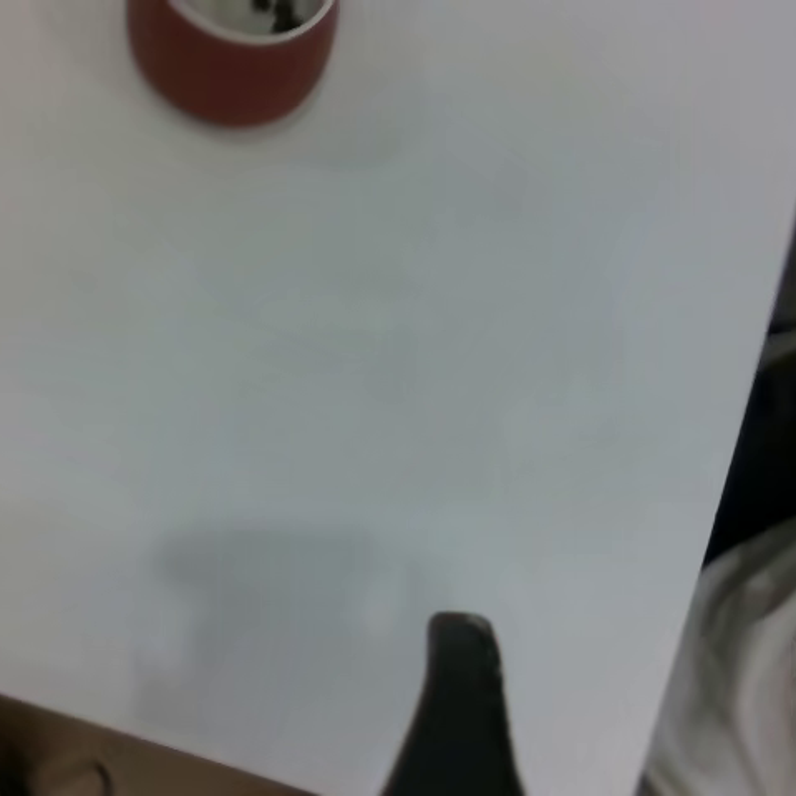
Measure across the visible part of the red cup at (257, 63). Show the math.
Real size ≈ 8.7 cm
Edges: (136, 63), (325, 63)
Size in the image = 325 − 136 = 189 px
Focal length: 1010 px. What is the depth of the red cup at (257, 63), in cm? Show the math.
Distance from the camera = focal length × real size / size in the image = 1010 × 8.7 / 189 = 46.5 cm
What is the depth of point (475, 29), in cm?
52.0
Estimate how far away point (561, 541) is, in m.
0.496
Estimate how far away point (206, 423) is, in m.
0.469
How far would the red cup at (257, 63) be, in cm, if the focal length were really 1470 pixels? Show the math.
Distance from the camera = focal length × real size / size in the image = 1470 × 8.7 / 189 = 67.7 cm
